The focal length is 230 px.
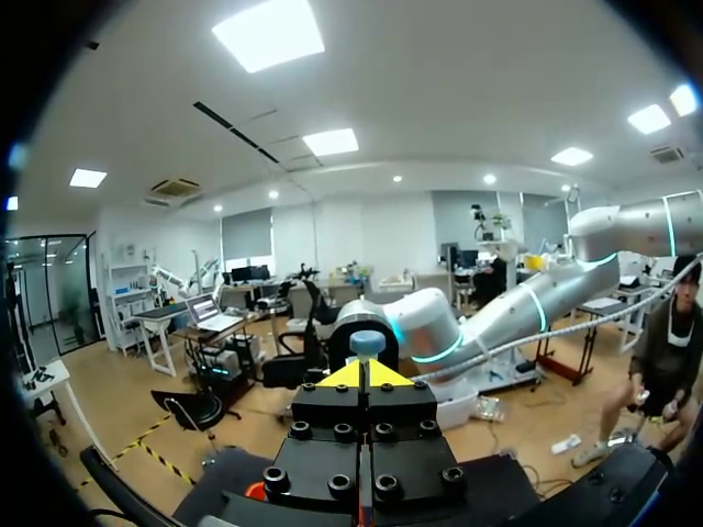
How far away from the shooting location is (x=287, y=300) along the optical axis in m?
2.369

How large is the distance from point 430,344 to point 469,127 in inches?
111.61

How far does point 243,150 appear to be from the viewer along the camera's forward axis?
2.326 meters

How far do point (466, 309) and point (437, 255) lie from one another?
54.12 inches

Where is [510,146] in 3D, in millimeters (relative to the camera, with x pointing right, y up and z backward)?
(2092, 1817, -2457)

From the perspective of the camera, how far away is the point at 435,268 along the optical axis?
4.957 meters

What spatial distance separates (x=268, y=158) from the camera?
2.714 metres

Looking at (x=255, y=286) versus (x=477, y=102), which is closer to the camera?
(x=477, y=102)

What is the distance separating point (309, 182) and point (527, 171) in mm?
3994

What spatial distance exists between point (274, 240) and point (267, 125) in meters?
3.465

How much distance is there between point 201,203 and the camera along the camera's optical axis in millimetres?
3516

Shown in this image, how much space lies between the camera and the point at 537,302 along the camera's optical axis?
0.310m

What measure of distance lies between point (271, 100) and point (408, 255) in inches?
158.56

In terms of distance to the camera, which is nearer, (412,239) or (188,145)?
(188,145)

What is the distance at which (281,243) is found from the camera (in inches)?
200.91

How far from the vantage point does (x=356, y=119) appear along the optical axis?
2.059m

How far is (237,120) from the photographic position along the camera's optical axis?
165.0 cm

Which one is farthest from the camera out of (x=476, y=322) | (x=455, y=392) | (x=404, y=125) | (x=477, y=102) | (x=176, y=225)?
(x=176, y=225)

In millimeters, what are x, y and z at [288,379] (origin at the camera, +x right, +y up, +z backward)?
(-455, -643, -1273)

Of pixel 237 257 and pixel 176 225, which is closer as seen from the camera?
pixel 176 225

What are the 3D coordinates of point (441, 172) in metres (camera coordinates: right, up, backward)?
(1.366, 1.774, -3.648)

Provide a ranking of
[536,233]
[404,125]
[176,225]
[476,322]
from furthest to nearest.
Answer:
[536,233]
[176,225]
[404,125]
[476,322]

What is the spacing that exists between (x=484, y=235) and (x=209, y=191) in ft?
14.117
